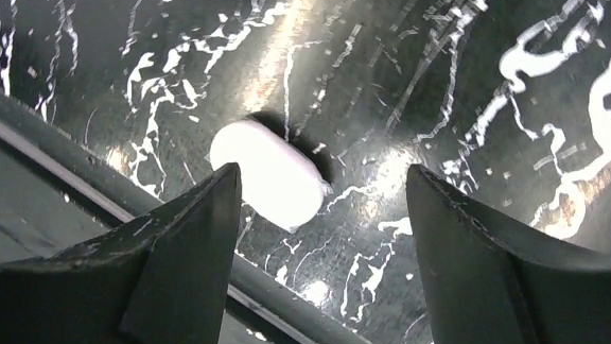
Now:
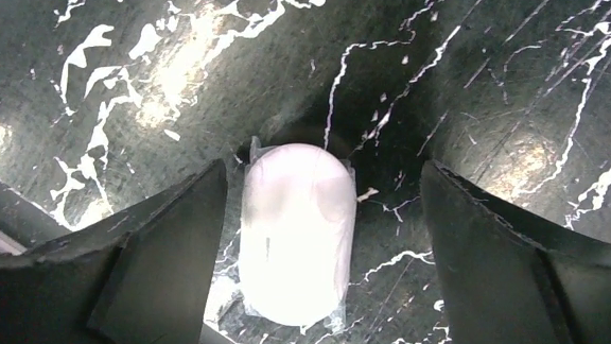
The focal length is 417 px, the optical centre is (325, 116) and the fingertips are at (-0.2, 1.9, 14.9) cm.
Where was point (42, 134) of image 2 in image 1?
[121, 126]
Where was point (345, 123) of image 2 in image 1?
[297, 99]
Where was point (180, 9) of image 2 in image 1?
[189, 37]
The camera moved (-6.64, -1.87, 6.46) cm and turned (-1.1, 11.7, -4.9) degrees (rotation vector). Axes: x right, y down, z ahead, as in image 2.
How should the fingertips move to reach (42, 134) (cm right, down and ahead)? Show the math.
In image 1: (121, 126)
Lens distortion: small
Without the rotation = (121, 126) rotated by (1.1, -11.7, 4.9) degrees = (2, 95)
Disparity in x = 2 - 42 = -40 px
Pixels from centre = 2 - 325 = -323 px
Depth = (focal length * move right - pixels from centre * move ahead) / disparity = (417 * (-6.64) - (-323) * 6.46) / (-40) = (-2768.88 - (-2086.58)) / (-40) = -682.3 / (-40) = 17.1 cm
Right of the camera ~ -11.8 cm
Down from the camera ~ 0.8 cm
Offset = (right, down, depth) - fingertips = (-11.8, 0.8, 17.1) - (-0.2, 1.9, 14.9) = (-11.6, -1.1, 2.2) cm
Between the fingers? no
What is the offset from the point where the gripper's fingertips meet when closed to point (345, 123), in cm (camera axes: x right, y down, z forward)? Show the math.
In image 1: (297, 99)
Lens distortion: small
Without the rotation = (297, 99) rotated by (1.1, -11.7, 4.9) degrees = (211, 84)
Disparity in x = 211 - 345 = -134 px
Pixels from centre = 211 - 325 = -114 px
Depth = (focal length * move right - pixels from centre * move ahead) / disparity = (417 * (-6.64) - (-114) * 6.46) / (-134) = (-2768.88 - (-736.44)) / (-134) = -2032.44 / (-134) = 15.2 cm
Right of the camera = (x - centre x) * depth / focal length = (345 - 325) * 15.2 / 417 = 0.7 cm
Down from the camera = (y - centre y) * depth / focal length = (123 - 116) * 15.2 / 417 = 0.3 cm
Offset = (right, down, depth) - fingertips = (0.7, 0.3, 15.2) - (-0.2, 1.9, 14.9) = (0.9, -1.6, 0.3) cm
Between the fingers? maybe
